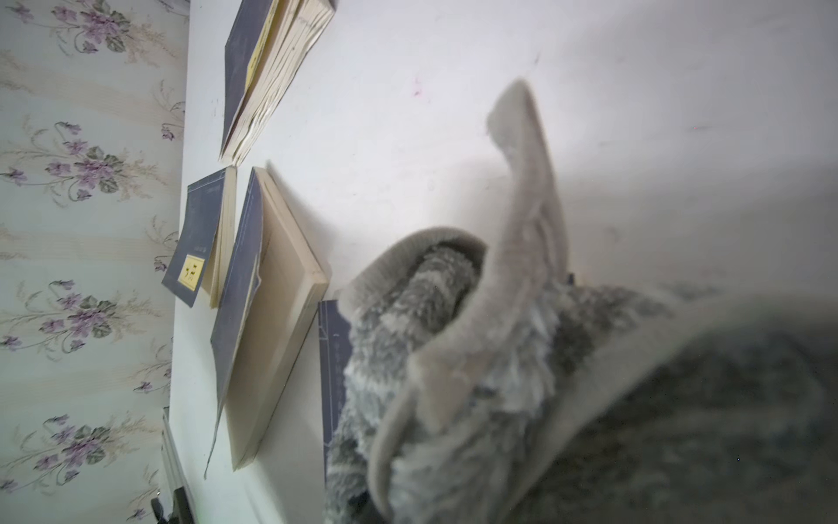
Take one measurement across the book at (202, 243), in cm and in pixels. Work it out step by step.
Physical size ≈ 12.9 cm
Edges: (186, 303), (223, 169)
Apparent size = √((223 − 186)² + (303 − 169)²) = 139 px
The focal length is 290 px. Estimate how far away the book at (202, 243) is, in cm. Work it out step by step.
Distance from the camera = focal length × physical size ÷ apparent size = 290 × 12.9 ÷ 139 = 26.9 cm
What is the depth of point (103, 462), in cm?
52.3
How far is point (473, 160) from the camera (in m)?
0.093
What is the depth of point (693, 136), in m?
0.059
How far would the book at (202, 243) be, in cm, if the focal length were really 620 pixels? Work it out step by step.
Distance from the camera = focal length × physical size ÷ apparent size = 620 × 12.9 ÷ 139 = 57.5 cm
